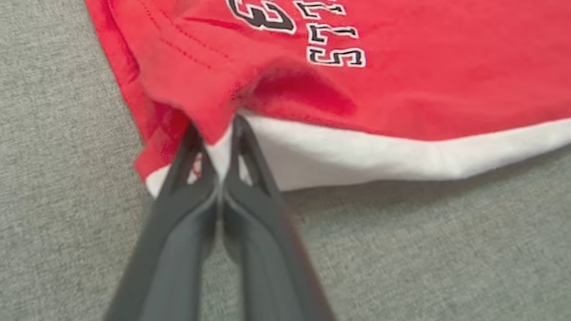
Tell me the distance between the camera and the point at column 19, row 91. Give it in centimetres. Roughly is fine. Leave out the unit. 13
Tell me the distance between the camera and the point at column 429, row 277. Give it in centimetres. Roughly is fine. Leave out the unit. 15
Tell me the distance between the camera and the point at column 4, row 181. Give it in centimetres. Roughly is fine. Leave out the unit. 12
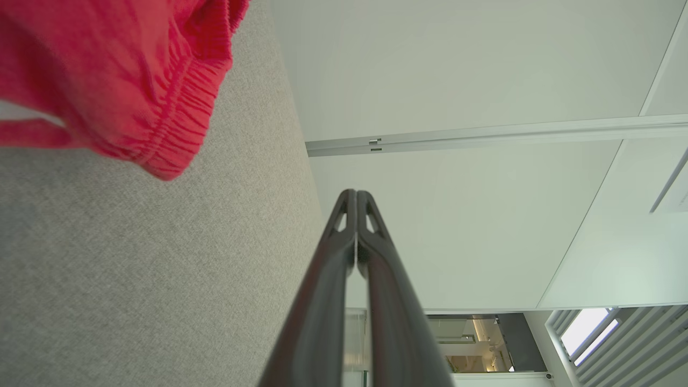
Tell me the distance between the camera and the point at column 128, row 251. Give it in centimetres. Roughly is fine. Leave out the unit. 13
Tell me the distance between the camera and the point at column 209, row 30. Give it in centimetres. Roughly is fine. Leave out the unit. 13
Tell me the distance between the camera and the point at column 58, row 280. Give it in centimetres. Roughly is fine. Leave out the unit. 11
